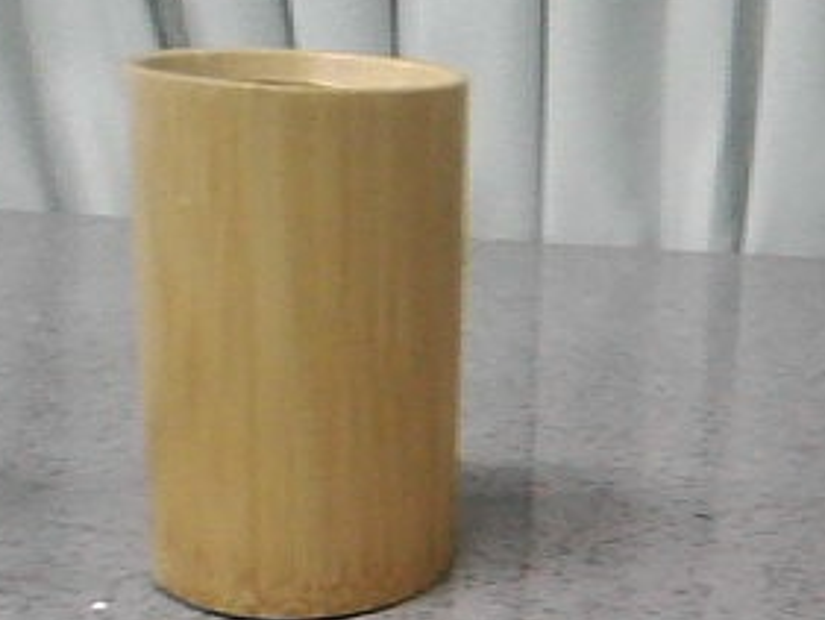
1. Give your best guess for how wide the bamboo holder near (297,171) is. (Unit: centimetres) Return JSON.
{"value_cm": 7.6}
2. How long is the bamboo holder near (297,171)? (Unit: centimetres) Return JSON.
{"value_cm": 14.9}
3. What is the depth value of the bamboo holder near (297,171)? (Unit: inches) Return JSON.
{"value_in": 12.6}
